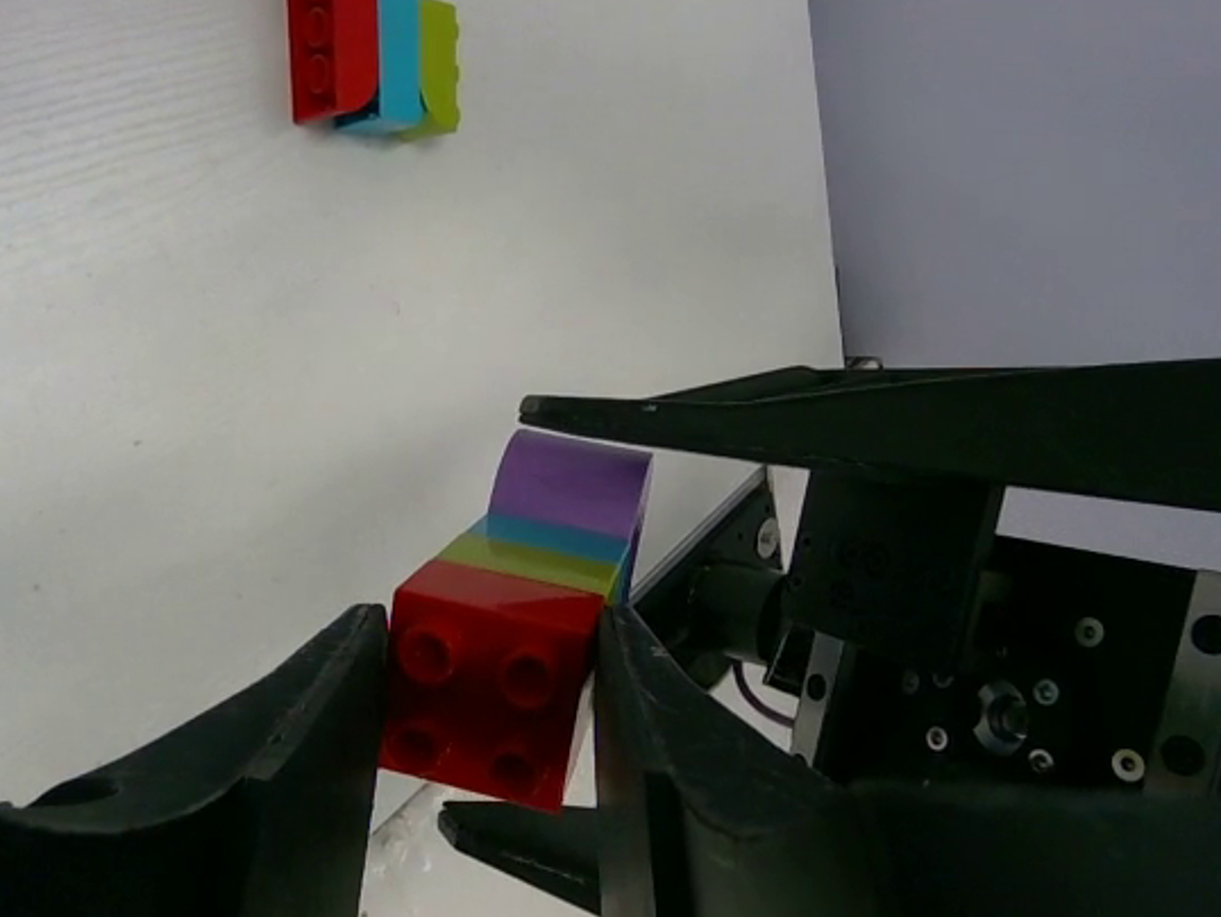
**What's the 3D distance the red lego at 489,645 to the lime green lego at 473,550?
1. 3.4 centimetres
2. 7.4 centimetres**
1. 3.4 centimetres

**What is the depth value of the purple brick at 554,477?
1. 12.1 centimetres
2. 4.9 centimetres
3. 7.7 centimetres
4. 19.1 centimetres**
4. 19.1 centimetres

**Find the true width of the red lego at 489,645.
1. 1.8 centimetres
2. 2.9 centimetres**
2. 2.9 centimetres

